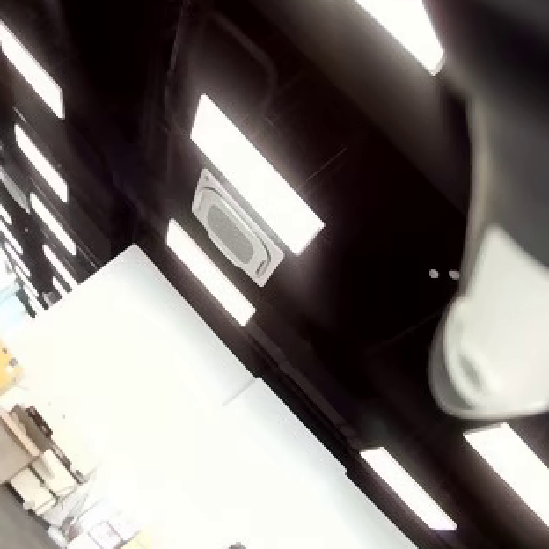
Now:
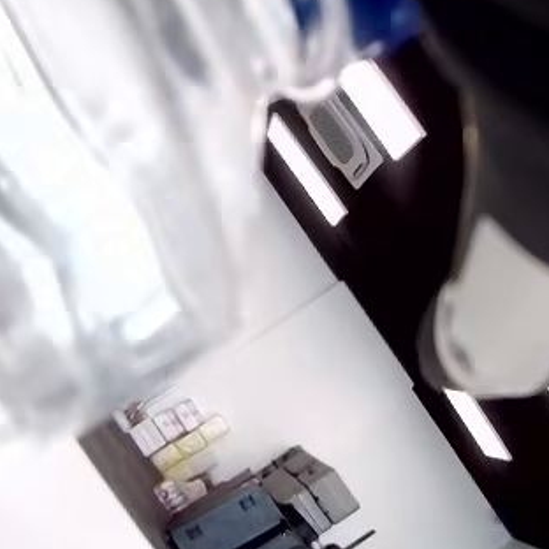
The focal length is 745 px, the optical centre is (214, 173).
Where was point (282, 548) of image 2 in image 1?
out of view
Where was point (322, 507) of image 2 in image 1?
out of view
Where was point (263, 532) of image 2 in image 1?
out of view
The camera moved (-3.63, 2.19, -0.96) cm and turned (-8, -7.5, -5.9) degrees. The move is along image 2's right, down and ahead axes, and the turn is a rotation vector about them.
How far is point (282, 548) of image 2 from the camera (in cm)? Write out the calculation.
In image 1: out of view, so can't triangulate
Depth by eye ~ 393.3 cm
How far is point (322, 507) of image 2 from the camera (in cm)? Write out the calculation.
In image 1: out of view, so can't triangulate
Depth by eye ~ 433.7 cm
